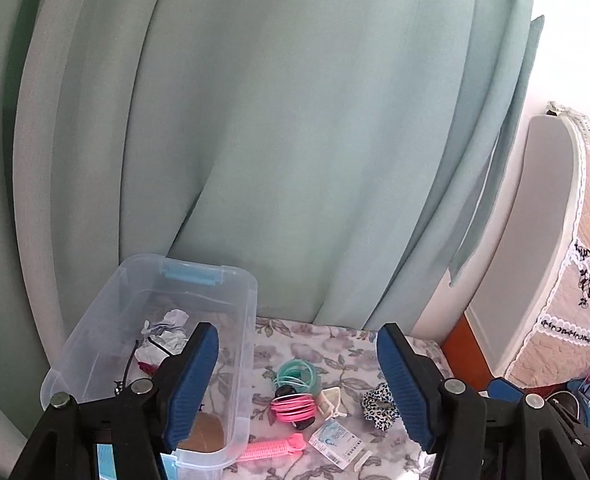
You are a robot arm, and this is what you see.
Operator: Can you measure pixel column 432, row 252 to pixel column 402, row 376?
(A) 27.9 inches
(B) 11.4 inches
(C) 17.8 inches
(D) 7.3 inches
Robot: C
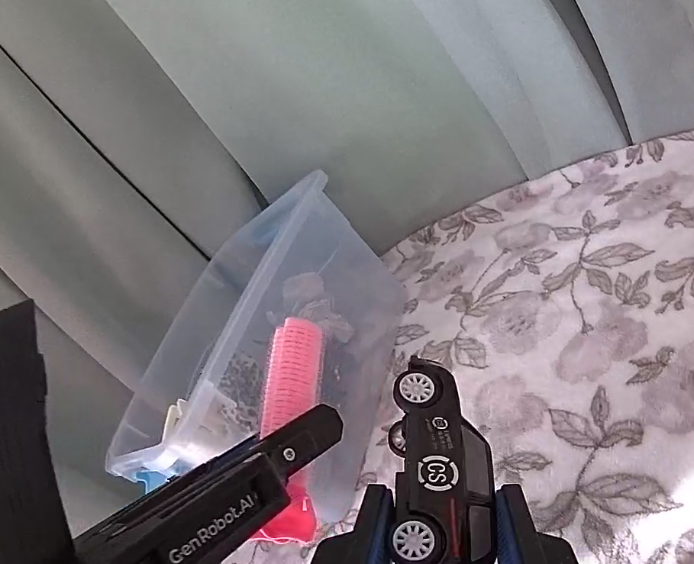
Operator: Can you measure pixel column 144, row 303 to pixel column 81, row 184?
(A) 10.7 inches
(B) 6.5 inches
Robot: B
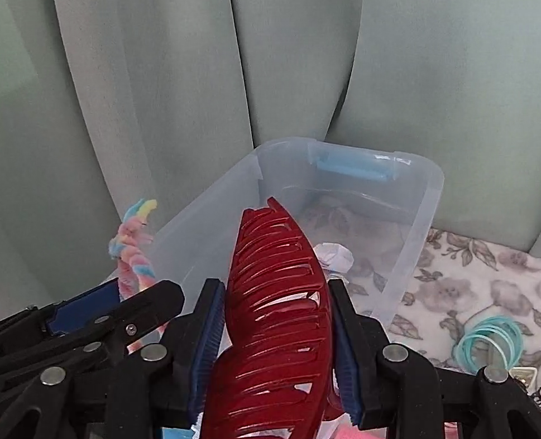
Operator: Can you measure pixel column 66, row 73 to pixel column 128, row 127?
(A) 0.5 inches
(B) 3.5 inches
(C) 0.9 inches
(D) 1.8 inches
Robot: B
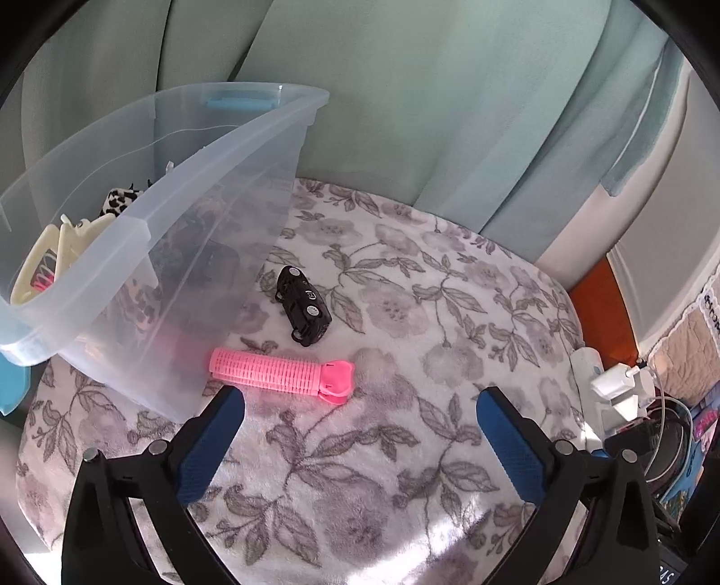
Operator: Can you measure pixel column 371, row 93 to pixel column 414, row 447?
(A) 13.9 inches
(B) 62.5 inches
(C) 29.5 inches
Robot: A
